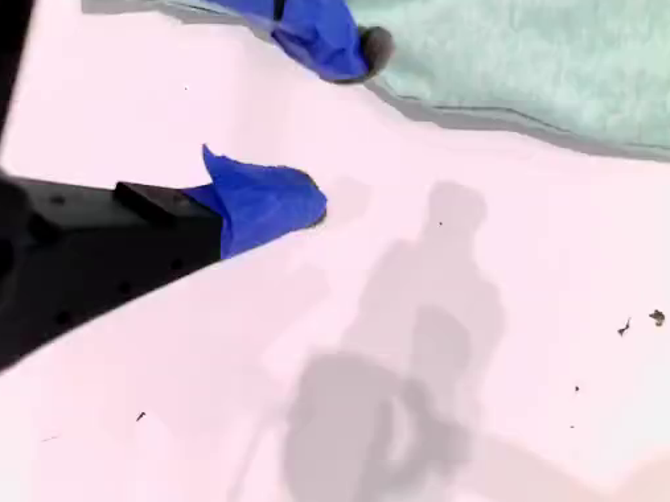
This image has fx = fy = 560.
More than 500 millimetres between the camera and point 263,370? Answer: No.
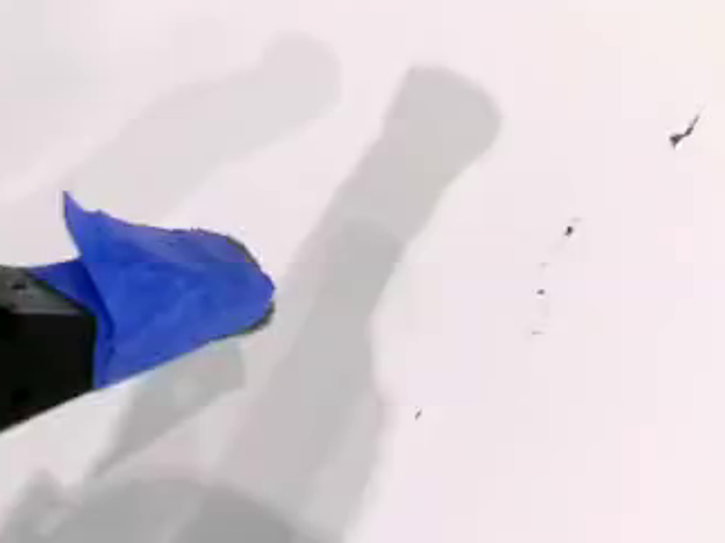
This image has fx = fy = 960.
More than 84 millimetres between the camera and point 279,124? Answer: Yes.
